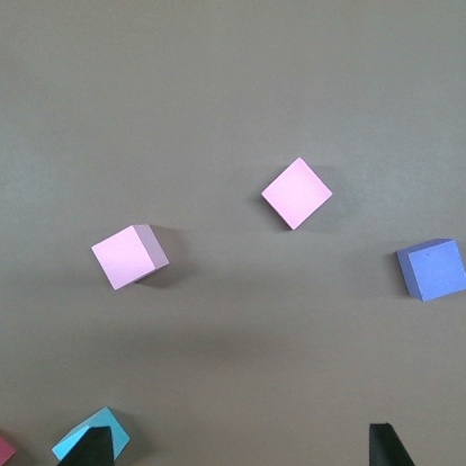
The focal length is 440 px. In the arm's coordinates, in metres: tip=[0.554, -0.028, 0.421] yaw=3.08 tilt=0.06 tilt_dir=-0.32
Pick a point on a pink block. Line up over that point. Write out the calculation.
Pink block: at (297, 191)
Where the gripper would land: (280, 285)
Offset right in the picture: about 0.023 m
Offset up in the picture: about 0.118 m
Picture right, in the arm's axes = (cos(yaw), sin(yaw)) = (cos(3.08), sin(3.08)) = (-0.998, 0.062)
Picture up, in the arm's axes = (-sin(yaw), cos(yaw)) = (-0.062, -0.998)
Move = offset right * picture right + offset up * picture up = 0.023 * (-0.998, 0.062) + 0.118 * (-0.062, -0.998) = (-0.030, -0.116) m
New position = tip + move = (0.554, -0.028) + (-0.030, -0.116) = (0.524, -0.144) m
Length of the move = sqrt((-0.030)^2 + (-0.116)^2) = 0.120 m
Lined up to begin with (within 0.02 m)? 0.120 >= 0.02, so no
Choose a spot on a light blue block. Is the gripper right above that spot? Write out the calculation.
Light blue block: at (432, 265)
Where the gripper would land: (280, 285)
Offset right in the picture: about 0.181 m
Offset up in the picture: about 0.031 m
Picture right, in the arm's axes = (cos(yaw), sin(yaw)) = (cos(3.08), sin(3.08)) = (-0.998, 0.062)
Picture up, in the arm's axes = (-sin(yaw), cos(yaw)) = (-0.062, -0.998)
Move = offset right * picture right + offset up * picture up = 0.181 * (-0.998, 0.062) + 0.031 * (-0.062, -0.998) = (-0.183, -0.020) m
New position = tip + move = (0.554, -0.028) + (-0.183, -0.020) = (0.371, -0.048) m
Length of the move = sqrt((-0.183)^2 + (-0.020)^2) = 0.184 m
Lined up (within 0.02 m)? 0.184 >= 0.02, so no
